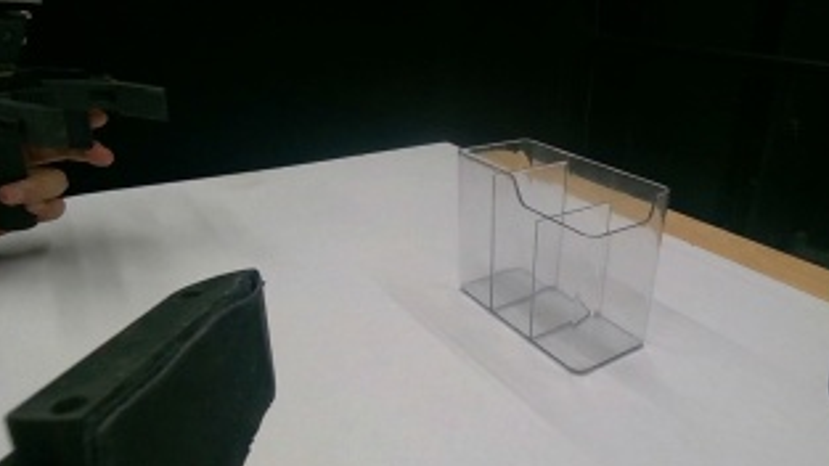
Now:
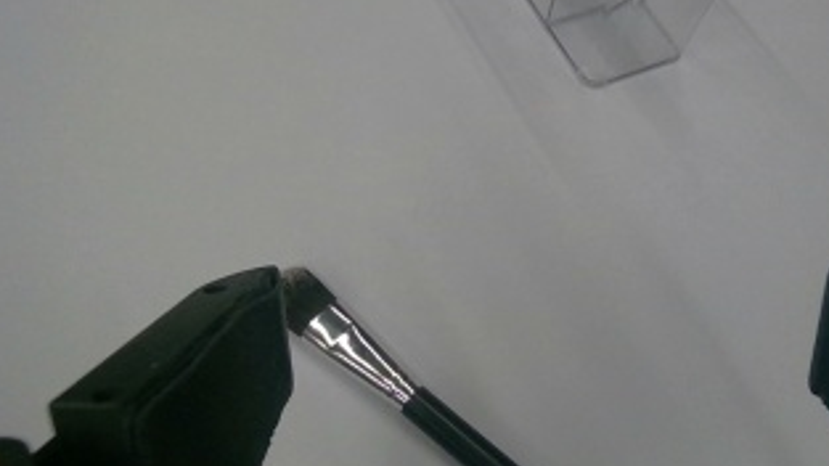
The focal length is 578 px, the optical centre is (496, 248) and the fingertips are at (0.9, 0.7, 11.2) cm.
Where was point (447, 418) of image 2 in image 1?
out of view
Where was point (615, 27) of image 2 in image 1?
[585, 333]
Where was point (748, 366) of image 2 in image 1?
out of view
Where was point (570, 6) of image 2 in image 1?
[545, 325]
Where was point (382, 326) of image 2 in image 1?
out of view
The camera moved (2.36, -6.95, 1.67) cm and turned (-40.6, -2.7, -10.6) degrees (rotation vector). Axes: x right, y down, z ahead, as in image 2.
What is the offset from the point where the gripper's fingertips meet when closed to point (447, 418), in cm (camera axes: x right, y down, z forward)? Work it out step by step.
In image 1: out of view, so can't triangulate
Estimated depth ≈ 20.1 cm
Right of the camera = (x − centre x) × depth ÷ focal length = (447 − 496) × 20.1 ÷ 578 = -1.7 cm
Down from the camera = (y − centre y) × depth ÷ focal length = (418 − 248) × 20.1 ÷ 578 = 5.9 cm
From the fingertips = (right, down, depth) − fingertips = (-1.7, 5.9, 20.1) − (0.9, 0.7, 11.2) = (-2.6, 5.2, 8.9) cm
Would the fingertips close on that exact spot? no
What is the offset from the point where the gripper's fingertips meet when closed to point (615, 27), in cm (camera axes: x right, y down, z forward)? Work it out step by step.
In image 1: (585, 333)
Lens distortion: small
With the camera's turn undone = (585, 333) rotated by (40.6, 2.7, 10.6) degrees = (654, -92)
Shift in y = -92 − 27 = -119 px
Pixels from centre = -92 − 248 = -340 px
Depth = (focal length × move down − pixels from centre × move ahead) ÷ shift = (578 × (-6.95) − (-340) × 1.67) ÷ (-119) = (-4017.1 − (-567.8)) ÷ (-119) = -3449.3 ÷ (-119) = 29.0 cm
Right of the camera = (x − centre x) × depth ÷ focal length = (615 − 496) × 29.0 ÷ 578 = 6.0 cm
Down from the camera = (y − centre y) × depth ÷ focal length = (27 − 248) × 29.0 ÷ 578 = -11.1 cm
From the fingertips = (right, down, depth) − fingertips = (6.0, -11.1, 29.0) − (0.9, 0.7, 11.2) = (5.1, -11.8, 17.8) cm
Would the fingertips close on that exact spot? no
